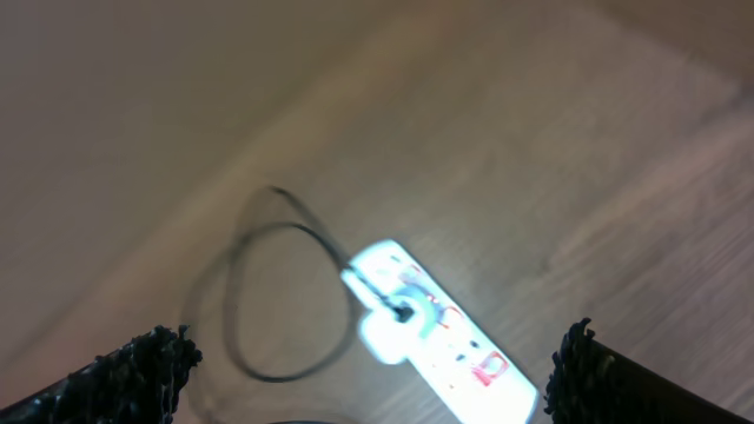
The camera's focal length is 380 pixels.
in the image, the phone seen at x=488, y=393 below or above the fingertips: Below.
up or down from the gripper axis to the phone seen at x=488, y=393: Down.
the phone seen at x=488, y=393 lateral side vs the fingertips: Right.
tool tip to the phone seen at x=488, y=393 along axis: 6.3 in.
